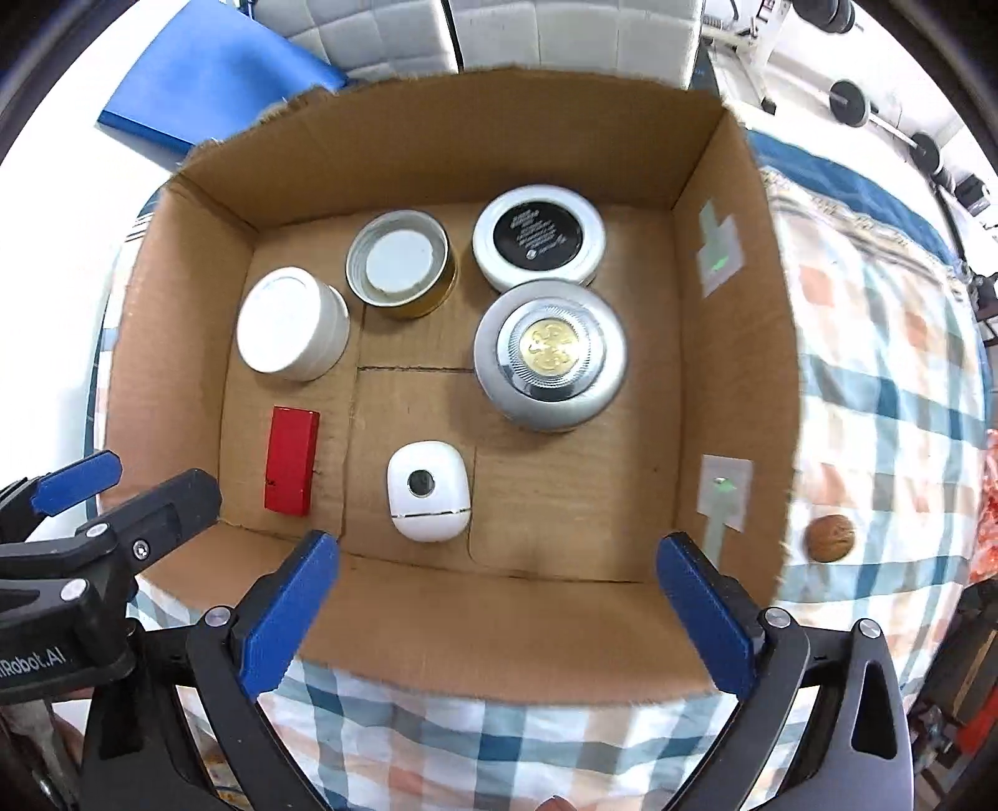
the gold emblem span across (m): 0.025
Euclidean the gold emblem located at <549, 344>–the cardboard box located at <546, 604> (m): 0.126
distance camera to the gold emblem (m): 0.160
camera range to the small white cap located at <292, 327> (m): 0.195
